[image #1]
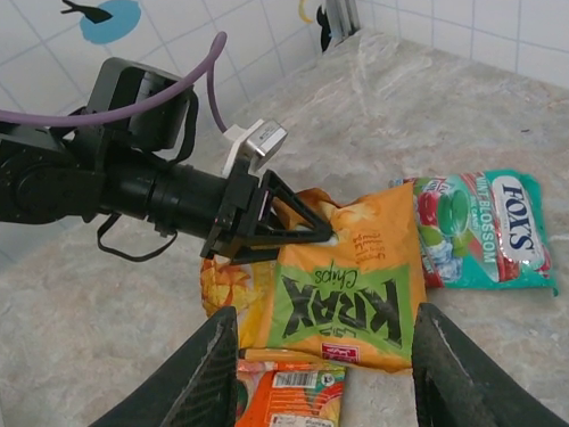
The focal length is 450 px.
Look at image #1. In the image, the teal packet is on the right.
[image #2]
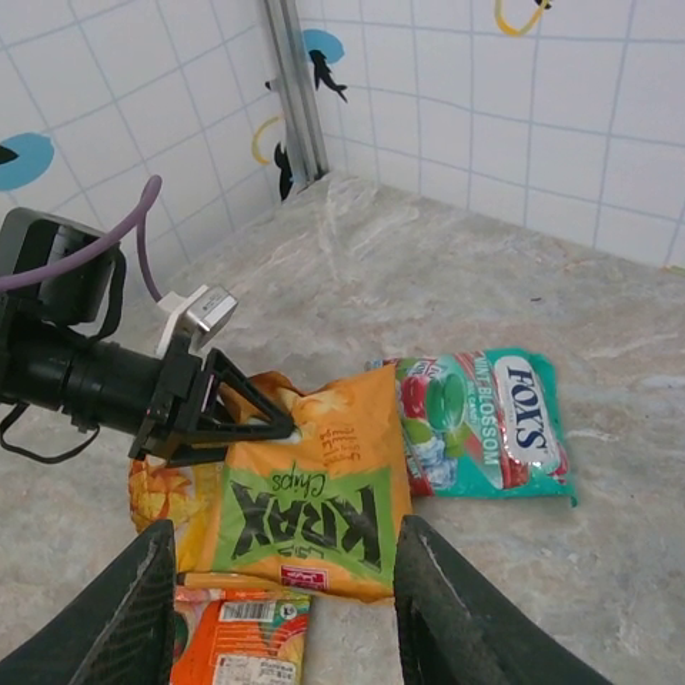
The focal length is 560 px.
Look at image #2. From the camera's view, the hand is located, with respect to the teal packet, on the left.
